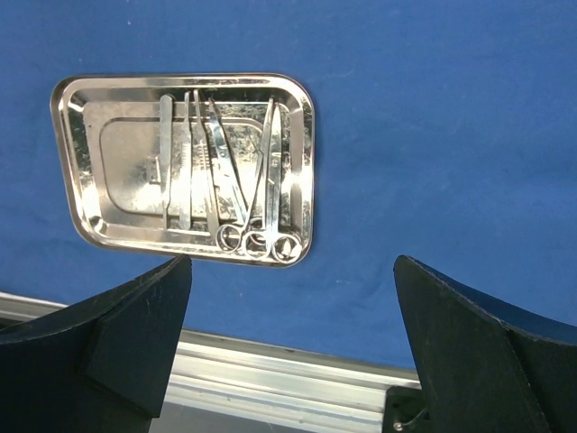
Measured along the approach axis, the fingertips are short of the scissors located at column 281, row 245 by 107 mm.
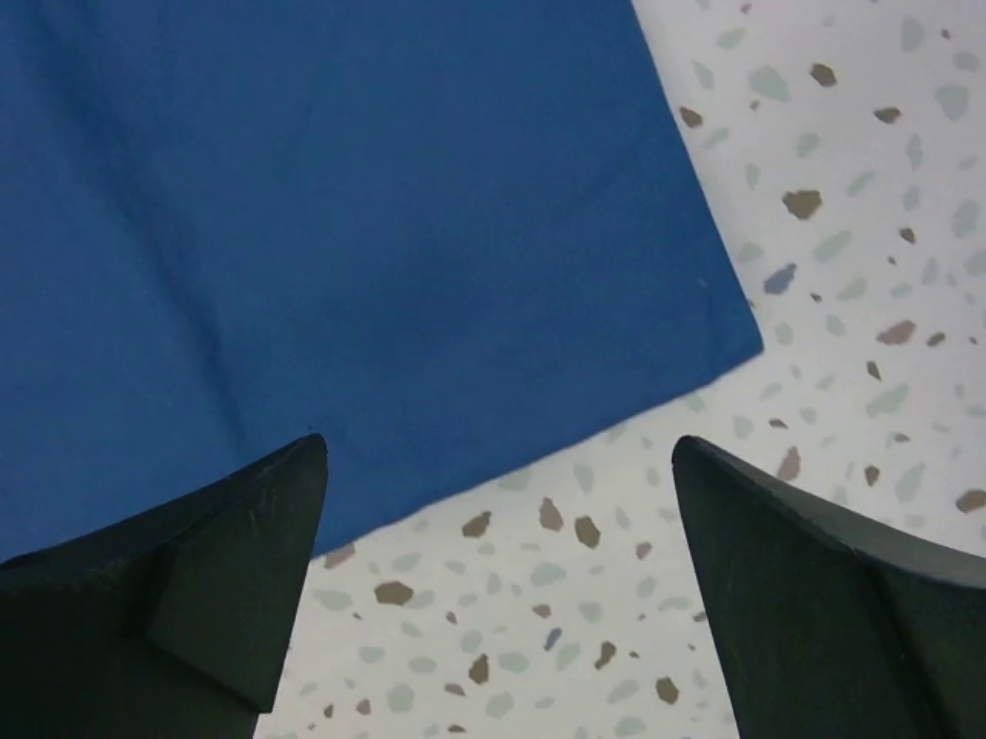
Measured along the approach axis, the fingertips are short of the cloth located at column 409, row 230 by 153 mm.
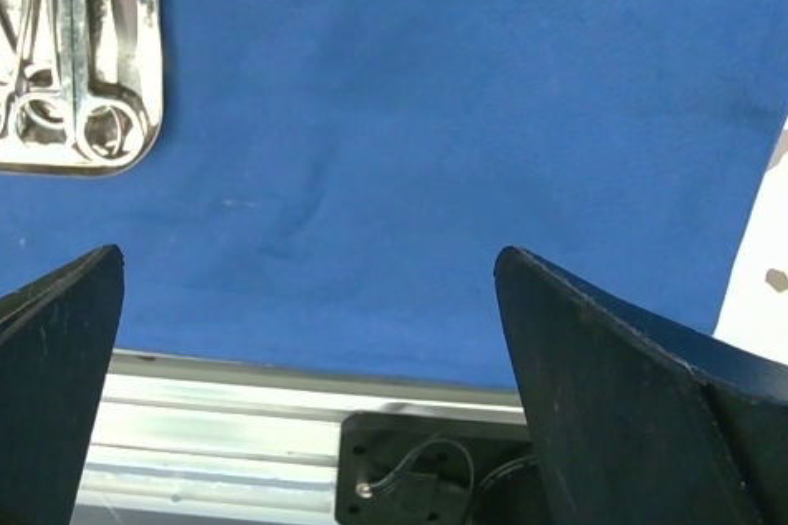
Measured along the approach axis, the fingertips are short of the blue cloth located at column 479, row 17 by 119 mm.
